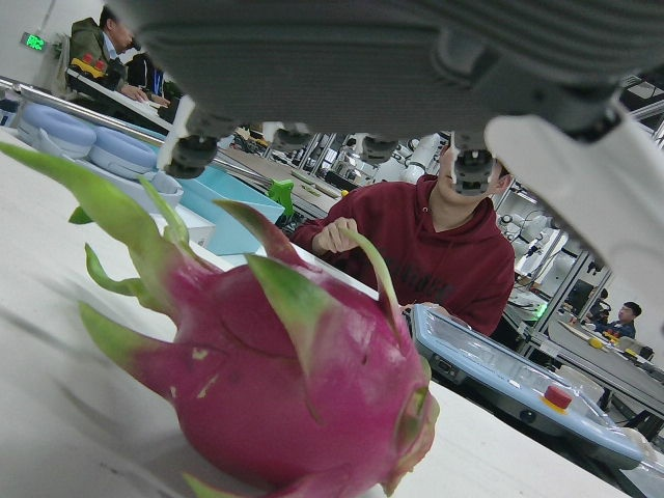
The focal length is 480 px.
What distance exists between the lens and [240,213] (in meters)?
0.238

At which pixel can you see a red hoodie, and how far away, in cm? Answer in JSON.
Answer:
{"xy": [437, 249], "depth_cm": 122.5}

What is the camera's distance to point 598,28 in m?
0.062

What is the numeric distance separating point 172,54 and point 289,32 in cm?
2.1

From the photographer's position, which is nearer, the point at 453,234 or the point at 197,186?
the point at 197,186

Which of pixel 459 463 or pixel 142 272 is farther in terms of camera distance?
pixel 459 463

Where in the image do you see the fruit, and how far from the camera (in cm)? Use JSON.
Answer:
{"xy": [281, 385], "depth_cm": 17.7}

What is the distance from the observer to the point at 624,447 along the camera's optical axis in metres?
0.559

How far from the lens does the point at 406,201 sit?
1240mm

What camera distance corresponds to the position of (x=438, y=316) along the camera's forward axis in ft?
2.418

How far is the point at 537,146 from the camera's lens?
82 millimetres

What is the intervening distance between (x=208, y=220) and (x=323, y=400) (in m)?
0.563

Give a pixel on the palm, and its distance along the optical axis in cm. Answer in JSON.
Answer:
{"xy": [395, 62], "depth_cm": 7.8}

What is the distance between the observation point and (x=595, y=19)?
0.061m

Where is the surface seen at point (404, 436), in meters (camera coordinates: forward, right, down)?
(0.195, 0.029, 0.077)

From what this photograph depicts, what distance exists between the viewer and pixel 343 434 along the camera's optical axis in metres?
0.179

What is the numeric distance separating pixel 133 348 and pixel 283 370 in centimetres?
6.5

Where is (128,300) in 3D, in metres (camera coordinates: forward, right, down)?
(0.320, -0.137, 0.036)

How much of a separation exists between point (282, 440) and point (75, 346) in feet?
0.445

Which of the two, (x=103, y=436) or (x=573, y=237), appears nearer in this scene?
(x=573, y=237)
